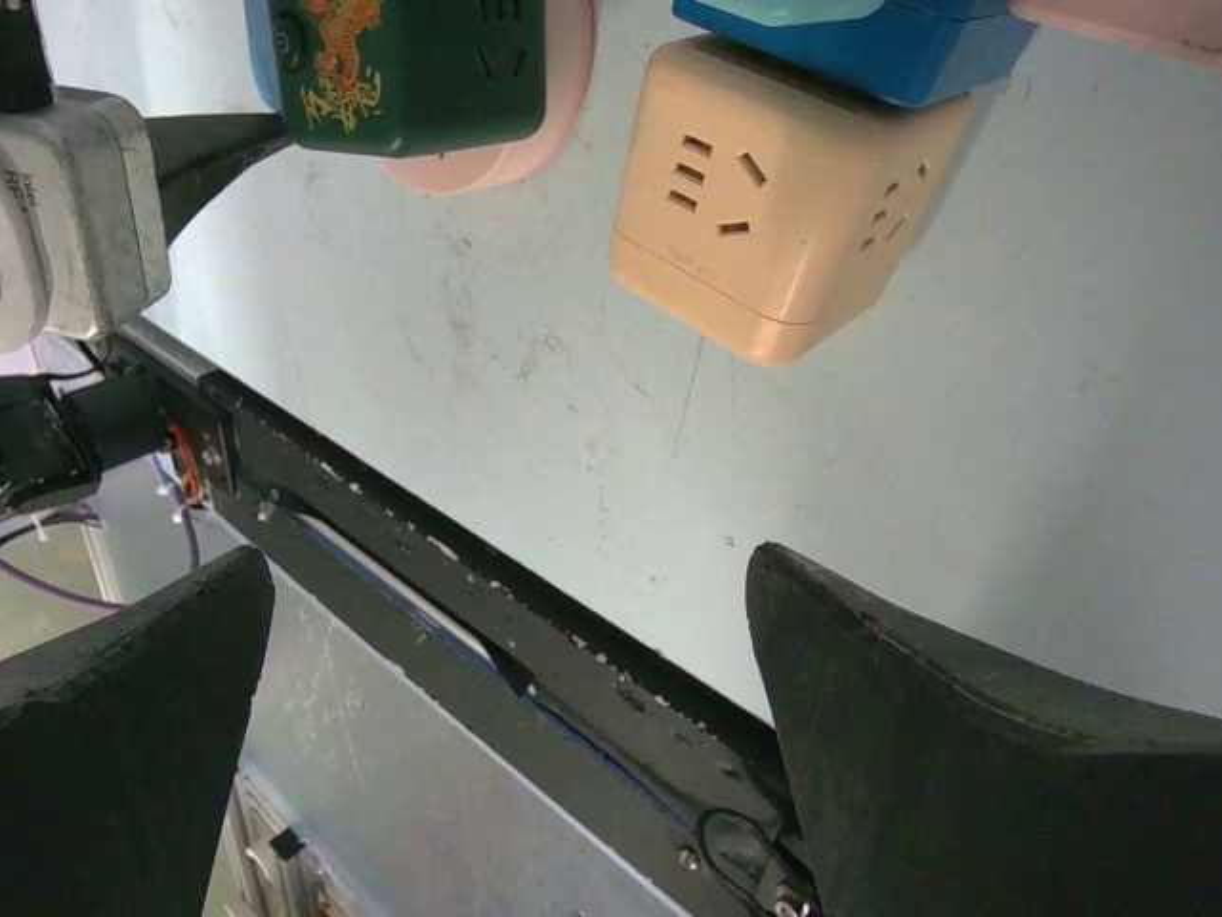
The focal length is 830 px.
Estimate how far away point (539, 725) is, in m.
0.420
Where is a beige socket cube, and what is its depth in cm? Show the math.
Location: (785, 170)
Endpoints: (746, 361), (813, 76)
Span in the image = sqrt((813 - 746)^2 + (361 - 76)^2) = 293 px
Actual span: about 6.0 cm
Distance = focal length * actual span / span in the image = 830 * 6.0 / 293 = 17.0 cm
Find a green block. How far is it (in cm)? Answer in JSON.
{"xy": [409, 75], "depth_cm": 20.1}
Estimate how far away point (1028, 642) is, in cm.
23.3
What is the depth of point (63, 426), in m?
0.551
